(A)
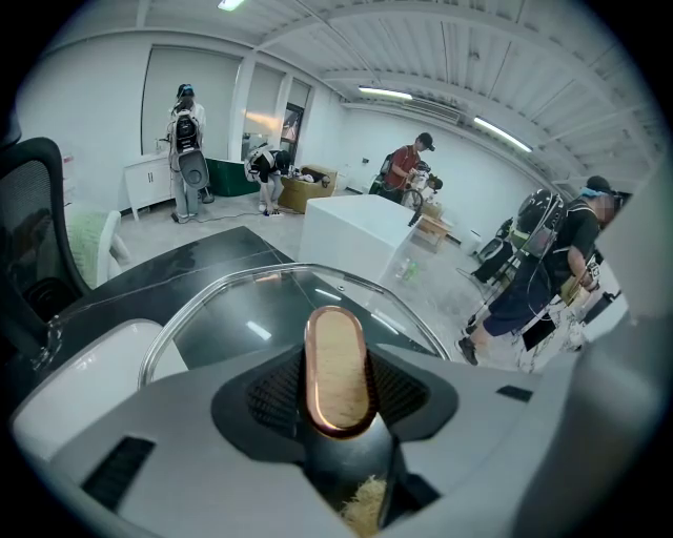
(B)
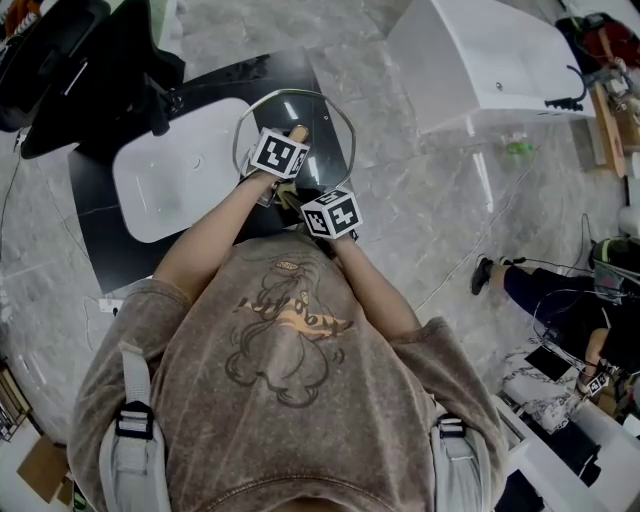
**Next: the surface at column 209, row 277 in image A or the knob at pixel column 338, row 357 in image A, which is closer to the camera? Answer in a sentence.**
Between the surface at column 209, row 277 in image A and the knob at pixel column 338, row 357 in image A, the lens is nearest to the knob at pixel column 338, row 357 in image A.

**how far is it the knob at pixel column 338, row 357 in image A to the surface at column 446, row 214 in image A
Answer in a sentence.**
A straight line from the knob at pixel column 338, row 357 in image A to the surface at column 446, row 214 in image A would be 451.7 cm long.

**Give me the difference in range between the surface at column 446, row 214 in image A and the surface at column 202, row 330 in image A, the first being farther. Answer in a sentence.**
The range offset of the surface at column 446, row 214 in image A beyond the surface at column 202, row 330 in image A is 323.0 cm.

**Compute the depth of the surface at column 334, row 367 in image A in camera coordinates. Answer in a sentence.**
The distance from the camera to the surface at column 334, row 367 in image A is 8.0 cm.

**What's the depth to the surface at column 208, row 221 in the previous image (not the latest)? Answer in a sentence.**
The estimated depth of the surface at column 208, row 221 in the previous image (not the latest) from the camera is 158.9 cm.

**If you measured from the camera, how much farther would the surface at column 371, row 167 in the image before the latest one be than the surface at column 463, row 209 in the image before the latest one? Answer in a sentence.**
Along the optical axis, the surface at column 371, row 167 in the image before the latest one is offset behind the surface at column 463, row 209 in the image before the latest one by 71.7 cm.

